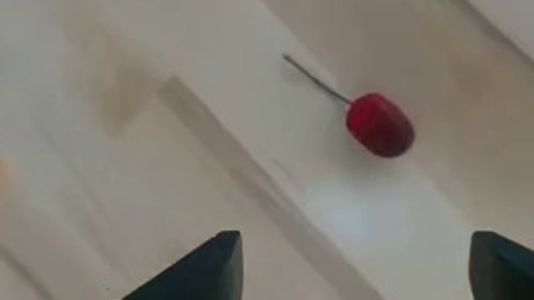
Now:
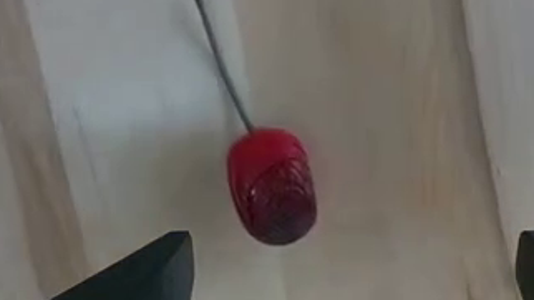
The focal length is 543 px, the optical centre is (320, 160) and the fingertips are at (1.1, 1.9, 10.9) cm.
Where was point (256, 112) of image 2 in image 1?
[346, 90]
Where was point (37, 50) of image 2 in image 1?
[230, 133]
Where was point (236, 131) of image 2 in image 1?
[344, 109]
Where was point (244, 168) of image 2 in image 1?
[357, 123]
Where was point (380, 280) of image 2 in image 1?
[484, 143]
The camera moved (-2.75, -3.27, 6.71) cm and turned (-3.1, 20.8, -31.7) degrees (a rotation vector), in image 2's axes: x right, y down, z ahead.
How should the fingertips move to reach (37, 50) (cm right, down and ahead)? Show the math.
In image 1: (230, 133)
Lens distortion: small
With the camera's turn undone = (230, 133) rotated by (3.1, -20.8, 31.7) degrees = (56, -9)
Disparity in y = -9 - 50 = -59 px
Pixels from centre = -9 - 160 = -169 px
Depth = (focal length × move down - pixels from centre × move ahead) / disparity = (543 × (-3.27) - (-169) × 6.71) / (-59) = (-1775.61 - (-1133.99)) / (-59) = -641.62 / (-59) = 10.9 cm
Right of the camera = (x - centre x) × depth / focal length = (37 - 320) × 10.9 / 543 = -5.7 cm
Down from the camera = (y - centre y) × depth / focal length = (50 - 160) × 10.9 / 543 = -2.2 cm
Offset = (right, down, depth) - fingertips = (-5.7, -2.2, 10.9) - (1.1, 1.9, 10.9) = (-6.8, -4.1, 0.0) cm
Between the fingers? no
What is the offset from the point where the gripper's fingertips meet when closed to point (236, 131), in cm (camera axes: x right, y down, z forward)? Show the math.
In image 1: (344, 109)
Lens distortion: small
With the camera's turn undone = (344, 109) rotated by (3.1, -20.8, 31.7) degrees = (184, 44)
Disparity in y = 44 - 131 = -87 px
Pixels from centre = 44 - 160 = -116 px
Depth = (focal length × move down - pixels from centre × move ahead) / disparity = (543 × (-3.27) - (-116) × 6.71) / (-87) = (-1775.61 - (-778.36)) / (-87) = -997.25 / (-87) = 11.5 cm
Right of the camera = (x - centre x) × depth / focal length = (236 - 320) × 11.5 / 543 = -1.8 cm
Down from the camera = (y - centre y) × depth / focal length = (131 - 160) × 11.5 / 543 = -0.6 cm
Offset = (right, down, depth) - fingertips = (-1.8, -0.6, 11.5) - (1.1, 1.9, 10.9) = (-2.9, -2.5, 0.6) cm
Between the fingers? no
